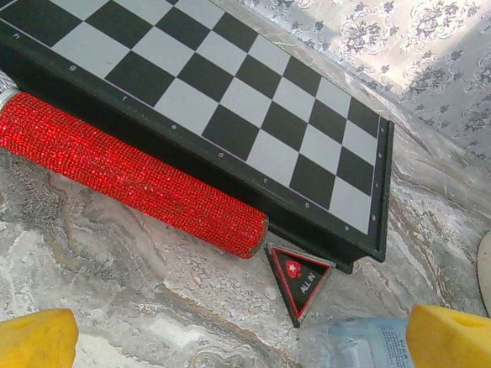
Q1. Does the chessboard at [182, 69] show up to the right of the hand in the frame? Reply YES or NO.
A1. NO

Q2. Does the red glitter-covered cylindrical stick at [6, 117] sit left of your fingertips? Reply YES or NO.
A2. YES

Q3. After the gripper moves 21 cm in its pointing direction, are the fingertips short of the point level with the red glitter-covered cylindrical stick at [6, 117]? Reply YES or NO.
A3. NO

